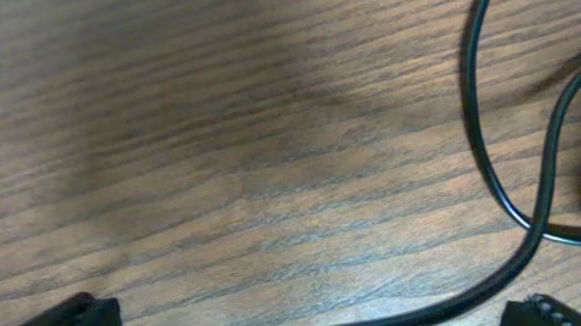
<question>Is the distance from the camera to the point at x=63, y=320 greater than the distance to the point at x=48, y=38? (Y/N)</question>
<answer>N.</answer>
<question>what depth is the point at x=558, y=279 at
Tell me briefly.</question>
<answer>Around 0.189 meters.</answer>
<question>Any idea how far the point at x=403, y=105 is from the point at x=63, y=320? Tell me briefly.</question>
<answer>It comes to 0.147 meters.</answer>
<question>What is the depth value of the point at x=350, y=32? Tell me briefly.</question>
<answer>The point at x=350, y=32 sits about 0.192 meters away.</answer>
